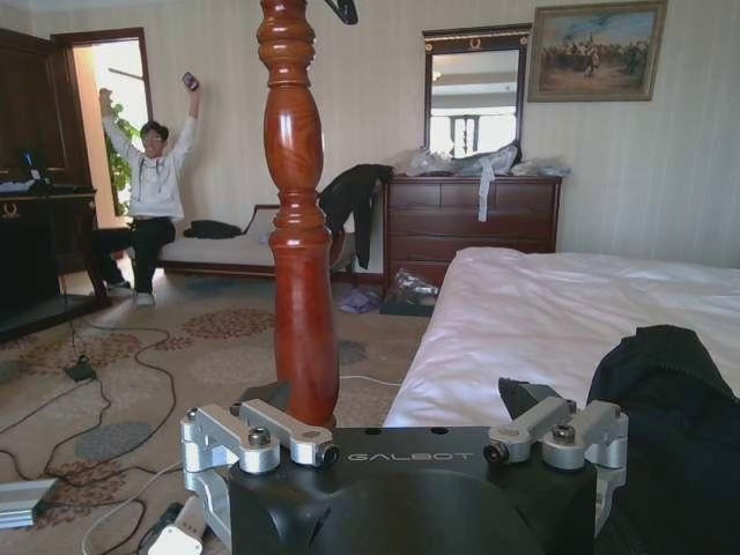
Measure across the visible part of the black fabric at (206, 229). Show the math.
Physical size ≈ 44.0 cm
Edge pixels: (186, 229), (239, 229)
Apparent size = 239 - 186 = 53 px
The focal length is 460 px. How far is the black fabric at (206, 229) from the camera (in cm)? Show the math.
Distance = focal length × physical size / apparent size = 460 × 44.0 / 53 = 381.9 cm
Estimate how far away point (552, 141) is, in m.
3.306
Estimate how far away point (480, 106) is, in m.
3.324
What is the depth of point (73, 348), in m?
2.419
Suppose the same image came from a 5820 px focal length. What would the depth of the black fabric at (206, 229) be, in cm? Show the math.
Distance = focal length × physical size / apparent size = 5820 × 44.0 / 53 = 4831.7 cm
